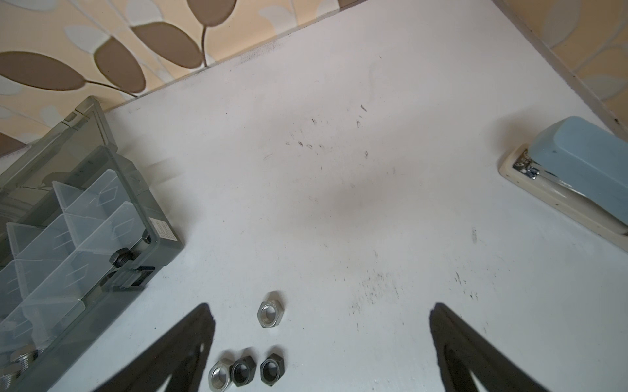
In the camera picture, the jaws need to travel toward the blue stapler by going up.
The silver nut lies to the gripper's left.
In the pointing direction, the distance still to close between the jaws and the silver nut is 0.100 metres.
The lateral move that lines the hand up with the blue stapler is 0.202 metres to the right.
